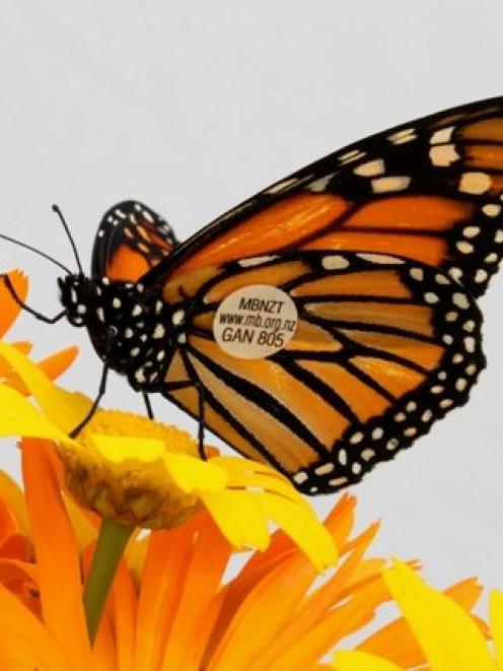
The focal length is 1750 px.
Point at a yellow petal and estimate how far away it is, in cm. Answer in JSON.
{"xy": [301, 528], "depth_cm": 15.9}
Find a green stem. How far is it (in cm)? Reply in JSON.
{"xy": [103, 571], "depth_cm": 16.8}
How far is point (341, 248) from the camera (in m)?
0.226
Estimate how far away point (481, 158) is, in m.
0.223
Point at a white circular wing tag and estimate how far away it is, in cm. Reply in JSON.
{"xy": [255, 322], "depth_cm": 19.9}
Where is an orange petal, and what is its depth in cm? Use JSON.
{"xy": [56, 555], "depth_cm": 16.7}
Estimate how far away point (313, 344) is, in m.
0.232
